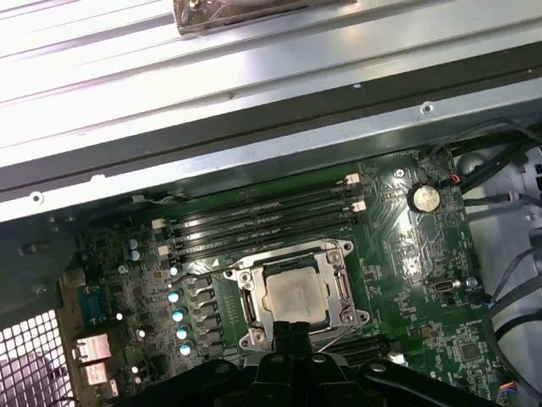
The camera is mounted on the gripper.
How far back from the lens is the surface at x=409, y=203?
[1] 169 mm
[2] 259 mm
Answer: 2
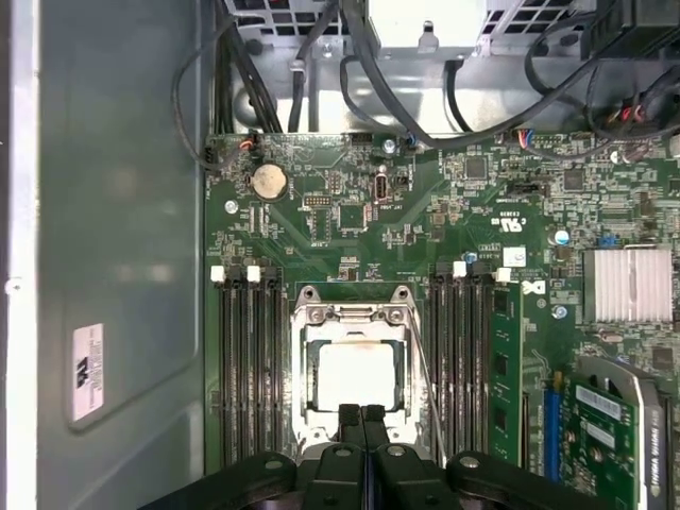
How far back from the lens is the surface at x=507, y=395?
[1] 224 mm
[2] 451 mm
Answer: 1
